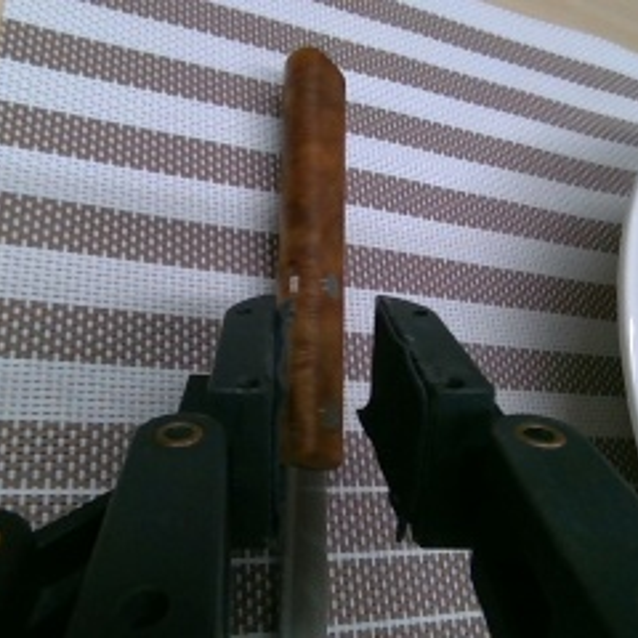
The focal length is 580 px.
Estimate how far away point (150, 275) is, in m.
0.119
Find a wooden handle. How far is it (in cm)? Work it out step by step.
Location: (312, 166)
Opposite edges: (280, 258), (341, 259)
Size in the image = √((341 − 280)² + (259 − 258)²) = 61 px
True size ≈ 1.1 cm
Depth = focal length × true size ÷ size in the image = 580 × 1.1 ÷ 61 = 10.5 cm
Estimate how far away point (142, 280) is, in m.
0.118
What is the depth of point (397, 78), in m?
0.168
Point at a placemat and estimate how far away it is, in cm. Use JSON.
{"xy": [511, 115], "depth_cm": 18.1}
